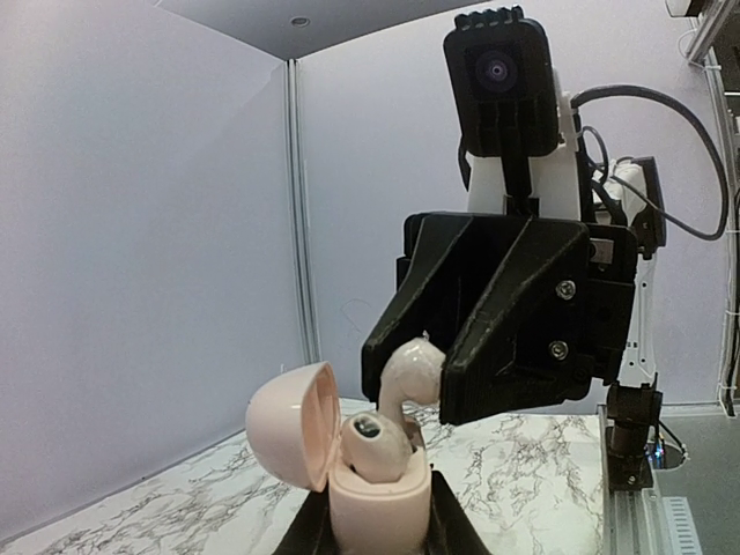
Input: Less than 200 centimetres between the lens and the surface at (348, 75)? Format: JSON
Output: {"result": true}
Input: Less than 200 centimetres between the lens and the surface at (302, 295)? Format: JSON
Output: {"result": true}
Input: Less than 9 centimetres between the lens and the surface at (341, 497)? Format: JSON
Output: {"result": true}
